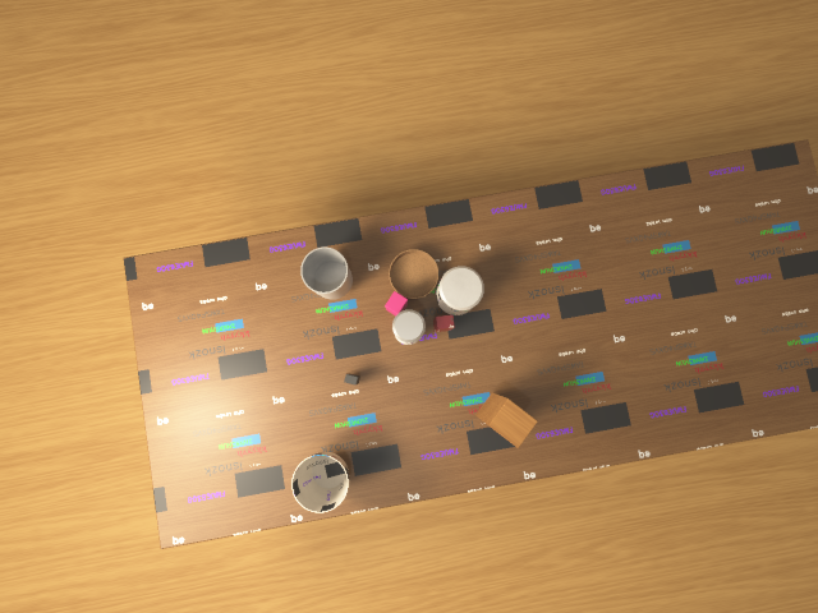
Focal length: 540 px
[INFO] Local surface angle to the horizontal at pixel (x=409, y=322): 0 degrees
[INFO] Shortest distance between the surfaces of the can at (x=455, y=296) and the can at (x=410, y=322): 4.5 cm
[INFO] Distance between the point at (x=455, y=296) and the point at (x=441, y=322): 4.9 cm
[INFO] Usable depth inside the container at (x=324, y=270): 10.6 cm
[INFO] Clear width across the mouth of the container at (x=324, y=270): 7.3 cm
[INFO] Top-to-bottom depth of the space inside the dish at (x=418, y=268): 2.3 cm
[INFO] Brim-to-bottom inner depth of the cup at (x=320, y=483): 9.7 cm
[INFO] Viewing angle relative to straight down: 6 degrees
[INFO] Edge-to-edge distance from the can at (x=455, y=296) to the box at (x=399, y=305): 5.4 cm
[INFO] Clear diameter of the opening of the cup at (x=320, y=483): 8.8 cm
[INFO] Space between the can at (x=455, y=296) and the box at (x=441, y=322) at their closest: 0.9 cm
